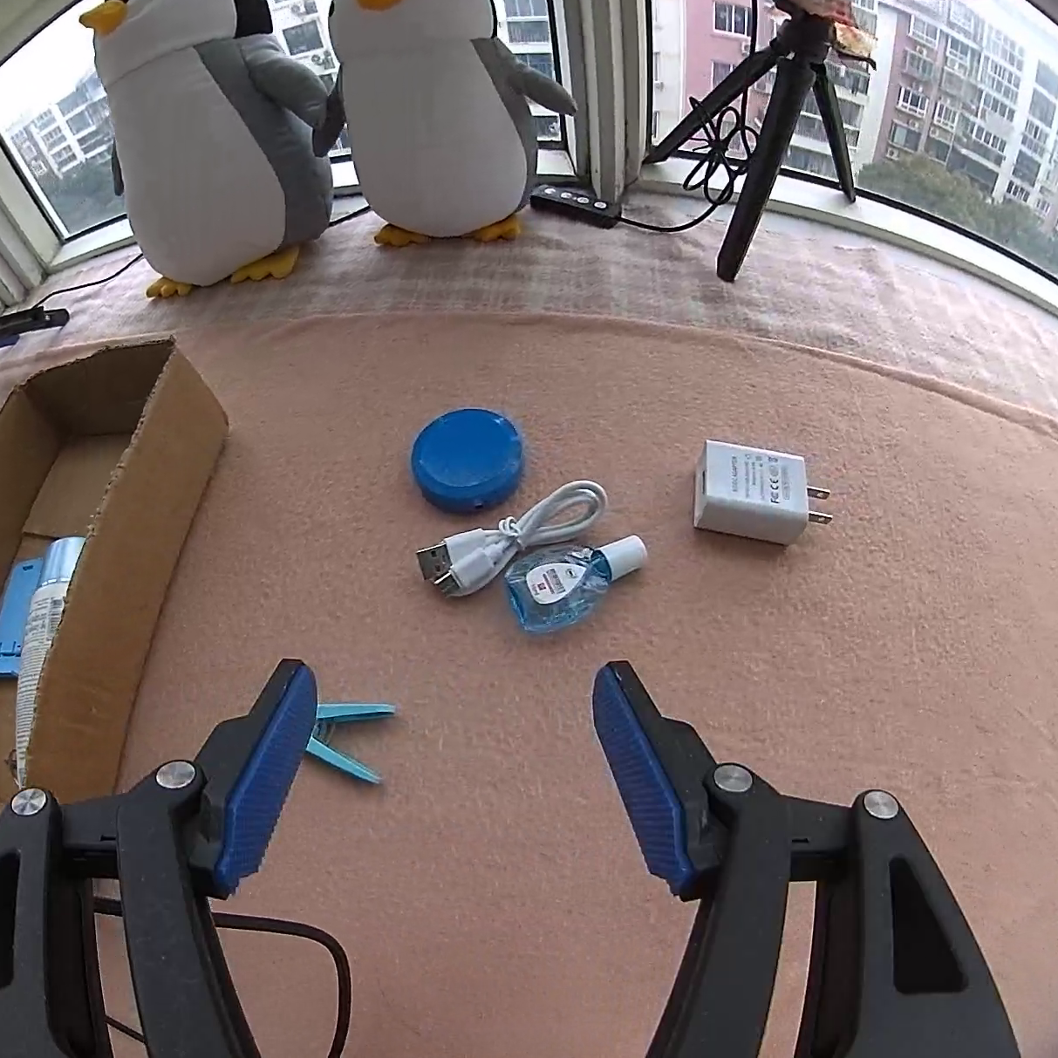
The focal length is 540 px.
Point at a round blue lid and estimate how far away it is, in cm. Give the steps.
Position in the image: (467, 457)
Edge pixels: (411, 460), (523, 460)
Size in pixels = 523 - 411 = 112 px
True size ~ 5.0 cm
Distance from the camera = focal length * true size / size in pixels = 540 * 5.0 / 112 = 24.1 cm
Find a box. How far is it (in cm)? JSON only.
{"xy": [103, 446], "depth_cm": 29.7}
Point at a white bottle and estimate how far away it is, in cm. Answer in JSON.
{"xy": [45, 610], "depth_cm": 20.5}
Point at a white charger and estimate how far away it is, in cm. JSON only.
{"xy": [753, 493], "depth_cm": 19.1}
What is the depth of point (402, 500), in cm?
24.3
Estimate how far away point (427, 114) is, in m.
0.256
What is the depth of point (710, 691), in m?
0.180
